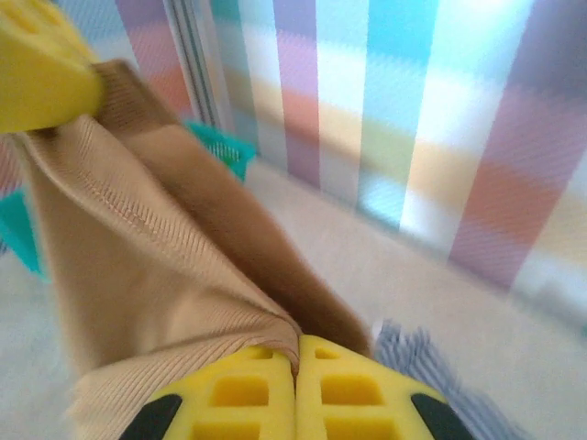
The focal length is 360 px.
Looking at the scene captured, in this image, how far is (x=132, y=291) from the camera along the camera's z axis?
13.1 cm

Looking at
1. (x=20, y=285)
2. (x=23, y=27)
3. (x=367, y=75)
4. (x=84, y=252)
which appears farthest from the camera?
(x=20, y=285)

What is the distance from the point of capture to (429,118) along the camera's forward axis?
0.443 meters

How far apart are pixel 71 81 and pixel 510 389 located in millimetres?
473

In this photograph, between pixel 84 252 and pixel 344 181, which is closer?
pixel 84 252

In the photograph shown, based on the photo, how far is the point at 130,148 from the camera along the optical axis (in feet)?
0.394

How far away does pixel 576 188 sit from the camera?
36.2cm

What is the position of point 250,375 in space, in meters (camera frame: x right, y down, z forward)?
(-0.008, 0.030, 0.070)

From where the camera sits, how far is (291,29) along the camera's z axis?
1.753 feet

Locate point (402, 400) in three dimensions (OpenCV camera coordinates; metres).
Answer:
(0.019, 0.030, 0.061)

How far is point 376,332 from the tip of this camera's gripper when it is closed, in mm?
388

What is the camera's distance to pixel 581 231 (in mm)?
380

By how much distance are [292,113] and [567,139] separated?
0.408m

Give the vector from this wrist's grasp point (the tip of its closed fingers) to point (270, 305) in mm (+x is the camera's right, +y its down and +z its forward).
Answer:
(-7, -13, 3)

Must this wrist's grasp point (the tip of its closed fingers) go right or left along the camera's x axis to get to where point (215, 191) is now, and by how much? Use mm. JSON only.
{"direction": "left", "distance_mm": 26}

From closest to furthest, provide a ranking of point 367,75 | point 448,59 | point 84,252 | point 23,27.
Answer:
point 23,27, point 84,252, point 448,59, point 367,75

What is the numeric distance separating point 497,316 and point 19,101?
513 mm

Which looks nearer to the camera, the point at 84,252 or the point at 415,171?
the point at 84,252

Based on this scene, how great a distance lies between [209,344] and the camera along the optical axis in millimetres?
94

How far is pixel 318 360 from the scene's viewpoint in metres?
0.076

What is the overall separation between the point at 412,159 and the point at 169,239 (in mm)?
449

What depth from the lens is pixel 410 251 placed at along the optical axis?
54.2 centimetres

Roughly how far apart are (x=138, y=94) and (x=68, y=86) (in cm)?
2.2

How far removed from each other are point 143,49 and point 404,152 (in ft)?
1.762

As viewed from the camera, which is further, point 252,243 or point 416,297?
point 416,297

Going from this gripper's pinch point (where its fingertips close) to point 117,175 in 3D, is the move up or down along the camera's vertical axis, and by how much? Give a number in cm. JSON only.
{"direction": "up", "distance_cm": 4.9}

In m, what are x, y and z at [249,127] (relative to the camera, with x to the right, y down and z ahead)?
(-0.083, -0.197, 0.760)
